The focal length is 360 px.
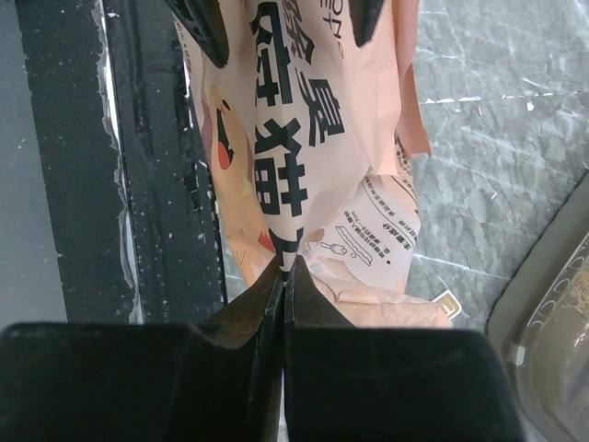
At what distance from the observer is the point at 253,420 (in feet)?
0.220

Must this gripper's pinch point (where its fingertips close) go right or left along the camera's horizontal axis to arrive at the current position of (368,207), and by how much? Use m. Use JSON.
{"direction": "right", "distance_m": 0.039}

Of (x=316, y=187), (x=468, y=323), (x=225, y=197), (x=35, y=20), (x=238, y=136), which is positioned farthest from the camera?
(x=468, y=323)

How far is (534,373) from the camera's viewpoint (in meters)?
0.230

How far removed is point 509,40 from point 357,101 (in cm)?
21.8

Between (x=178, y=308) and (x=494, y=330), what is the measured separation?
0.241 metres

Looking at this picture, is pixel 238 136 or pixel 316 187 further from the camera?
pixel 238 136

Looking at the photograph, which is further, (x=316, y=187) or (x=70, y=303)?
(x=70, y=303)

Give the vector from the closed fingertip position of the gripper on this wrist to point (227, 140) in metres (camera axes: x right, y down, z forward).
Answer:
(-0.030, -0.056, 0.025)

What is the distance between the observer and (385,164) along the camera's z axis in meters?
0.182

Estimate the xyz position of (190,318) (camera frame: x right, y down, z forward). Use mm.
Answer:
(-84, 76, 275)

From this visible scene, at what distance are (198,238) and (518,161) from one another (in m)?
0.261

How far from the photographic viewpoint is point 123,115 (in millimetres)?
258

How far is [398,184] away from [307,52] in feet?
0.337

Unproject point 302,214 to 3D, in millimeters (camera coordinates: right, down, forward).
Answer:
(0, -1, 105)

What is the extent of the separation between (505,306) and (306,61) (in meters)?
0.250

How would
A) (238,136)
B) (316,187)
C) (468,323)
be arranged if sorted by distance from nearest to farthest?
(316,187) < (238,136) < (468,323)

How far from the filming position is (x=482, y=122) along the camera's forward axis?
28.6cm

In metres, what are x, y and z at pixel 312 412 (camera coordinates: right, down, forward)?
(0.001, 0.016, 0.029)

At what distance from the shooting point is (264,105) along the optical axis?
0.101 metres

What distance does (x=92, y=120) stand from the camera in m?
0.254

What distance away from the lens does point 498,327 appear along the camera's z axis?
0.870 feet

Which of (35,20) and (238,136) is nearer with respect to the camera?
(238,136)

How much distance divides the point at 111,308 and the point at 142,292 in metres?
0.024

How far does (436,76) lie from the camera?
27.9 cm

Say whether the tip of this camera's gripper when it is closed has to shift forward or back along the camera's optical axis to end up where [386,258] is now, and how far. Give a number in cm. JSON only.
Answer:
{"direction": "forward", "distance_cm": 2.2}

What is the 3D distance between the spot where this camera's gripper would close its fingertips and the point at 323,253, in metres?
0.017
